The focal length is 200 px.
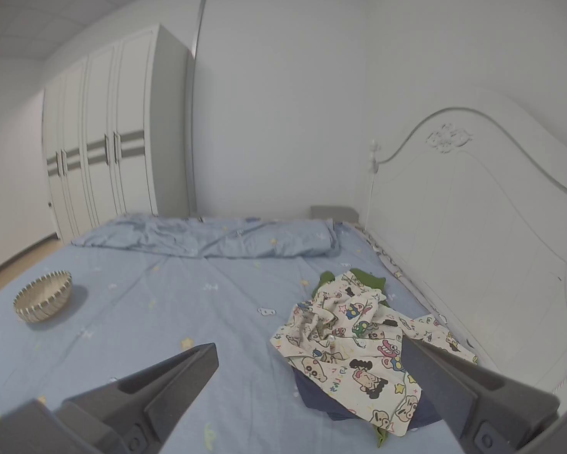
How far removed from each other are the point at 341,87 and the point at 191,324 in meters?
1.943

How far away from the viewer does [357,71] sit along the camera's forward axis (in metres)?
1.441

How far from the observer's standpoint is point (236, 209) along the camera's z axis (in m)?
1.913

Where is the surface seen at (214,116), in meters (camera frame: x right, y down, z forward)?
(-0.630, -0.987, 1.653)

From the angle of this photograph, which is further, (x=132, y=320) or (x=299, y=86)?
(x=299, y=86)

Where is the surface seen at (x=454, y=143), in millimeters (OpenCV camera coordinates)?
(515, -274, 461)

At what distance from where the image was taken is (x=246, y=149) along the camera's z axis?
1737 mm

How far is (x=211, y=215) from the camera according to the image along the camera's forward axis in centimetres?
195.3

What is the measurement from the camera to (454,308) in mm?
426

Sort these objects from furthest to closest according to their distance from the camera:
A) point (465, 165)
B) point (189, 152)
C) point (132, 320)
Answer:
point (189, 152), point (132, 320), point (465, 165)

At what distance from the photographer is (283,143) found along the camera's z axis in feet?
5.587

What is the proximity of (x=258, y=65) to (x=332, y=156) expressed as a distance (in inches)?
41.20

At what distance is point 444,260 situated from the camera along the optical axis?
504 millimetres

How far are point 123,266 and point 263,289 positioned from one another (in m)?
0.663

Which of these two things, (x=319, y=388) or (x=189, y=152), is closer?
(x=319, y=388)

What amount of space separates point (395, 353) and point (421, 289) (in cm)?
39.7

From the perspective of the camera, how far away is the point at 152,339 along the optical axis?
0.421 metres

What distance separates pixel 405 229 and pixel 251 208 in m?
1.418

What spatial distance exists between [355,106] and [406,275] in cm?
153.4

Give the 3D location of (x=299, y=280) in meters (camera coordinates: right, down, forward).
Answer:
(0.055, 0.192, 0.702)

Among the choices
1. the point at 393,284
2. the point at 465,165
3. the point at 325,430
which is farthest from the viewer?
the point at 393,284

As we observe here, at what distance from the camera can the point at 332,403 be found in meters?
0.256

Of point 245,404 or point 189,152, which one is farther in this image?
point 189,152
